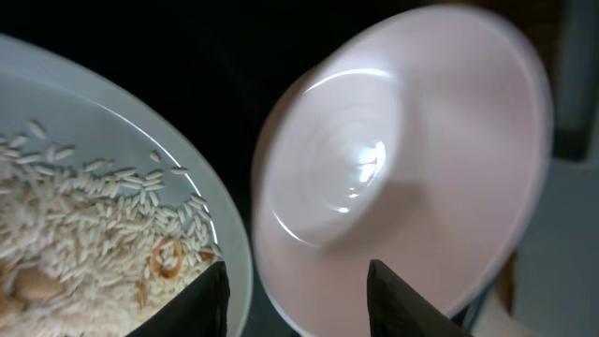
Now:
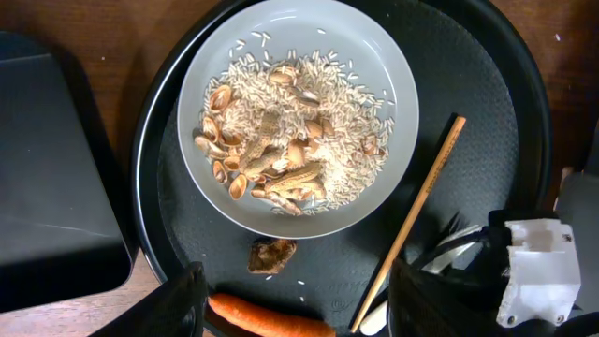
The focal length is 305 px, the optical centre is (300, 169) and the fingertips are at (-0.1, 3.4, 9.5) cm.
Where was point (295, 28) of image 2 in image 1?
out of view
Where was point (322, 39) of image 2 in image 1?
out of view
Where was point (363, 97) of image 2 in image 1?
[111, 184]
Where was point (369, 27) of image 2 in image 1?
out of view
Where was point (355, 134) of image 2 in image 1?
[122, 261]
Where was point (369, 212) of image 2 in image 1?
out of view
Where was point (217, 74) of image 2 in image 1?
out of view
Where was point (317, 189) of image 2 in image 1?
out of view
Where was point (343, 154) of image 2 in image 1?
[111, 310]
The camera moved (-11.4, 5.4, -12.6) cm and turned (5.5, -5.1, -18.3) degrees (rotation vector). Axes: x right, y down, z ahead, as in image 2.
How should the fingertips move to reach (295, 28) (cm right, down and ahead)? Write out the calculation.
Match in image 1: out of view, so can't triangulate
Depth by eye ~ 22.7 cm
Right of the camera = (x - centre x) * depth / focal length = (295 - 300) * 22.7 / 305 = -0.4 cm
Down from the camera = (y - centre y) * depth / focal length = (28 - 169) * 22.7 / 305 = -10.5 cm
Offset = (right, down, depth) - fingertips = (-0.4, -10.5, 22.7) - (-0.1, 3.4, 9.5) = (-0.3, -13.9, 13.2) cm
Between the fingers? no
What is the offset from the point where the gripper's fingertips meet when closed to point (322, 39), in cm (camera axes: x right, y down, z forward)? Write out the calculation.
Match in image 1: out of view, so can't triangulate
Depth by eye ~ 23.2 cm
Right of the camera = (x - centre x) * depth / focal length = (322 - 300) * 23.2 / 305 = 1.7 cm
Down from the camera = (y - centre y) * depth / focal length = (39 - 169) * 23.2 / 305 = -9.9 cm
Offset = (right, down, depth) - fingertips = (1.7, -9.9, 23.2) - (-0.1, 3.4, 9.5) = (1.8, -13.3, 13.7) cm
Between the fingers? no
